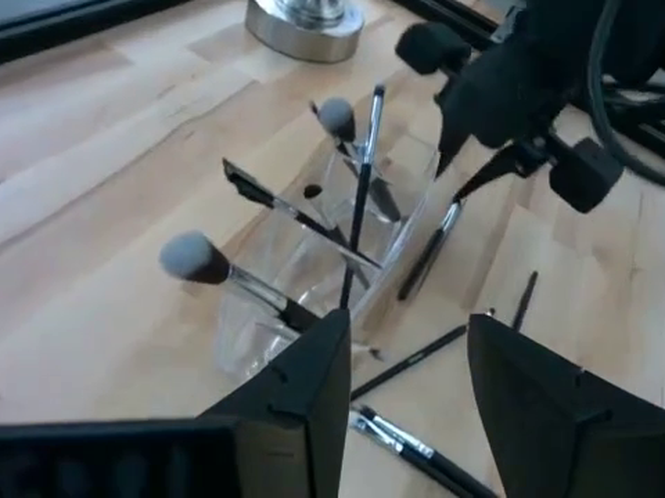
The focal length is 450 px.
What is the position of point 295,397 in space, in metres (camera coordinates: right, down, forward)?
(-0.005, 0.022, 0.065)

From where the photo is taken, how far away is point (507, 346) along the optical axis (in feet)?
0.271

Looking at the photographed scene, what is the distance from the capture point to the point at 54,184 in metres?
0.313

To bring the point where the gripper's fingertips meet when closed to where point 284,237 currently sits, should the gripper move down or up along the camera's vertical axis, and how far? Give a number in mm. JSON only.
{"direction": "up", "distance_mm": 29}

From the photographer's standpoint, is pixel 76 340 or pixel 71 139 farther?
pixel 71 139

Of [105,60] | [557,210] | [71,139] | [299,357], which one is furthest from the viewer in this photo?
[557,210]

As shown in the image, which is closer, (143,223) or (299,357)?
(299,357)

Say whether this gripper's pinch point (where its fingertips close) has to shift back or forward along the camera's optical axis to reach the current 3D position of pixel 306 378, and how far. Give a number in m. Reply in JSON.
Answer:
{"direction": "back", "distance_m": 0.036}

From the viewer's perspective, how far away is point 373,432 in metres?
0.259

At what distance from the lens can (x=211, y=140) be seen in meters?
0.376

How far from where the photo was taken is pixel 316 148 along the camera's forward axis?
403 millimetres

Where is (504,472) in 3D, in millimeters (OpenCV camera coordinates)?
(33, 43, 82)

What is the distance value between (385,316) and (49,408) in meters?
0.197

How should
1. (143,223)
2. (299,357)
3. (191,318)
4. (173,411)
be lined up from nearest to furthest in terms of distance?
(299,357), (173,411), (191,318), (143,223)

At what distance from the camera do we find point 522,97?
0.255 m

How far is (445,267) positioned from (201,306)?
0.186 meters

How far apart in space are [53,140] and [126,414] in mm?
209

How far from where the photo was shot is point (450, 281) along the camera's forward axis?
1.140ft

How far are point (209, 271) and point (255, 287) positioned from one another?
0.116ft

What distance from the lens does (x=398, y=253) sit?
35.2 cm

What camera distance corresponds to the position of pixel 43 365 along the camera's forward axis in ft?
0.802

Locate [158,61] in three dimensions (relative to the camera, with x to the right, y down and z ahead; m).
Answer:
(-0.155, -0.169, 0.420)

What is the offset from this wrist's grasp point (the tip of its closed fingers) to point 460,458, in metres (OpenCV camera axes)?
(0.057, 0.107, 0.156)

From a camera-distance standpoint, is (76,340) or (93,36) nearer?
(76,340)

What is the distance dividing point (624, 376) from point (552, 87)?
234 millimetres

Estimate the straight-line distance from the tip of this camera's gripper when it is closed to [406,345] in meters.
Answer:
0.202

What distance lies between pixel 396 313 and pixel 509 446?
9.36 inches
